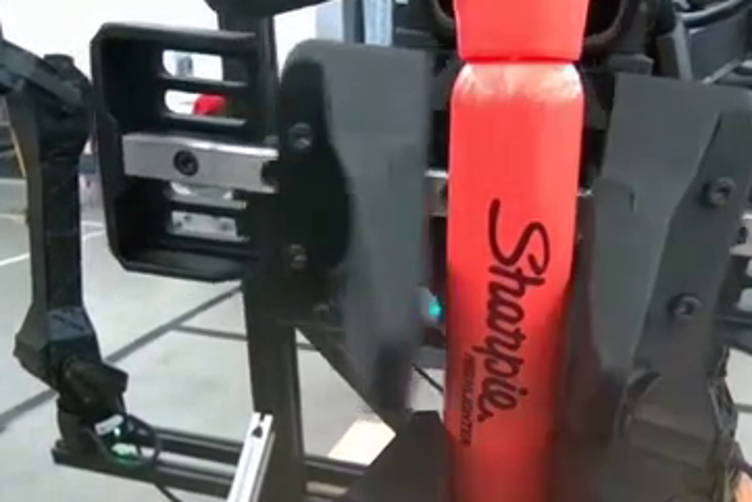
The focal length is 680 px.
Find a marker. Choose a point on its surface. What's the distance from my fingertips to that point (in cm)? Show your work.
Where the fingertips would meet: at (488, 438), depth ~ 10.9 cm
Marker: at (517, 192), depth ~ 8.2 cm
Ahead = object depth - fingertip depth = 8.2 - 10.9 = -2.7 cm
Right of the fingertips ~ 0.1 cm
Down from the fingertips ~ -3.4 cm
Straight-line distance = sqrt(ahead**2 + right**2 + down**2) = sqrt((-2.7)**2 + 0.1**2 + (-3.4)**2) = 4.3 cm
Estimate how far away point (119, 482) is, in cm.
209.7
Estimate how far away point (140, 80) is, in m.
0.156
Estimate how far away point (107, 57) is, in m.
0.149
